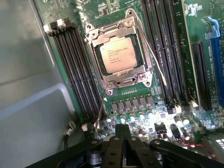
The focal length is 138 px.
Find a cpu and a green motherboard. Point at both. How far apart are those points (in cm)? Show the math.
Cpu: pixel (118, 54), depth ~ 18.1 cm
Green motherboard: pixel (140, 101), depth ~ 20.0 cm
Gap across the image ~ 7.2 cm
Depth gap = 20.0 - 18.1 = 1.9 cm
Total distance = sqrt(gap across the image**2 + depth gap**2) = sqrt(7.2**2 + 1.9**2) = 7.4 cm
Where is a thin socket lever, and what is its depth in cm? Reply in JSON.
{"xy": [154, 56], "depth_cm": 17.7}
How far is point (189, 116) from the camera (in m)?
0.197
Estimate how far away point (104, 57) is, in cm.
18.5
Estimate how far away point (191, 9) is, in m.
0.161
